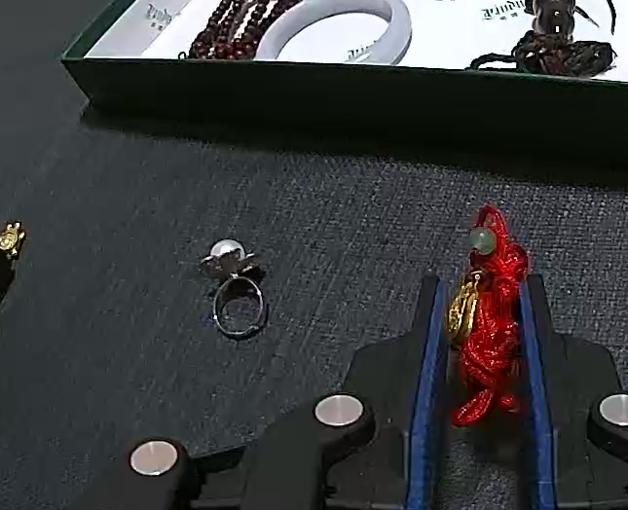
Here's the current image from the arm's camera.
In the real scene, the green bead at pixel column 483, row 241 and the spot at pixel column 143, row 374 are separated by 12.2 centimetres, point to point.
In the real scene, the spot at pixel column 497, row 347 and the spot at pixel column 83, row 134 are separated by 24.5 centimetres, point to point.
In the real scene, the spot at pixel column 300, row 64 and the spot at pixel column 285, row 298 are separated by 7.4 centimetres, point to point.
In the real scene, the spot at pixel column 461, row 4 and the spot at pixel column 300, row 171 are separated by 10.4 centimetres, point to point.
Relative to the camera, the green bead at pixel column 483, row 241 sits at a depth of 12.5 centimetres.
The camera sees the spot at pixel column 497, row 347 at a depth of 11.6 centimetres.
